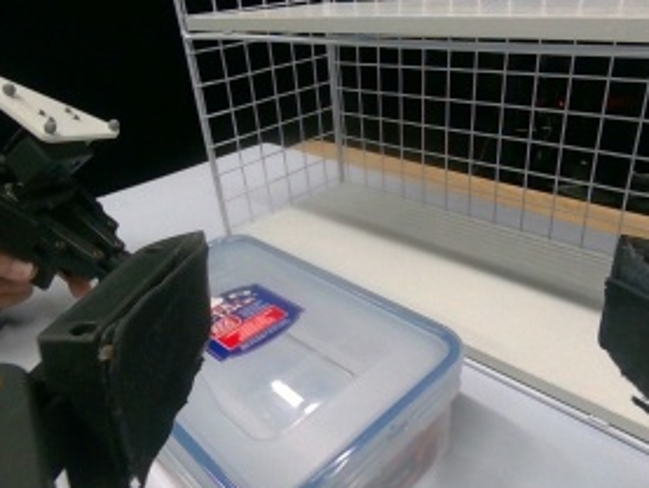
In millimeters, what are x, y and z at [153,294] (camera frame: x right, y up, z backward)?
(-24, -7, -74)

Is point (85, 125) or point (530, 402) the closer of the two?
point (530, 402)

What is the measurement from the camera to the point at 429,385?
202 mm

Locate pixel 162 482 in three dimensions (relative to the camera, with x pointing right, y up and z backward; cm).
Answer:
(-8.0, -11.9, -25.9)

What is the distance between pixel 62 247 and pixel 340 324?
18.8cm

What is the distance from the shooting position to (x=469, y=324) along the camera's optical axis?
0.326m

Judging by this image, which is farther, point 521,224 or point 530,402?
point 521,224

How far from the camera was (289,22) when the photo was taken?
1.073 ft

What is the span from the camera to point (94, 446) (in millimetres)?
67

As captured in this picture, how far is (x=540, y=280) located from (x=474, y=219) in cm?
10.9

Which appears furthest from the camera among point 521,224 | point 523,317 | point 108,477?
point 521,224

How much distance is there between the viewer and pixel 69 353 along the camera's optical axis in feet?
0.207

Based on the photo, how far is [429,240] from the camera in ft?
1.416

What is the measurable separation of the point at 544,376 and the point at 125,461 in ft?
0.862

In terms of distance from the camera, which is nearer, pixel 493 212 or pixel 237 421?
pixel 237 421

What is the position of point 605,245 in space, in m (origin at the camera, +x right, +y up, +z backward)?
(0.239, -0.001, -0.417)

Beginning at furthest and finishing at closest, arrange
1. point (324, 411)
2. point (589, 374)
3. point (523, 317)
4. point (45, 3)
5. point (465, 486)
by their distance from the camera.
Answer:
point (45, 3) > point (523, 317) > point (589, 374) > point (465, 486) > point (324, 411)

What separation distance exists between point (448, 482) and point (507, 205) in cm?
32.2

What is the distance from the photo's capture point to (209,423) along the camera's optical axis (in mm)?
202

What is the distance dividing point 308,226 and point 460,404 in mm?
237

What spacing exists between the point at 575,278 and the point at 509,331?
84mm

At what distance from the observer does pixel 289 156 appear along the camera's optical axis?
2.318 ft

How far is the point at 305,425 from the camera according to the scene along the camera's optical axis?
196 millimetres
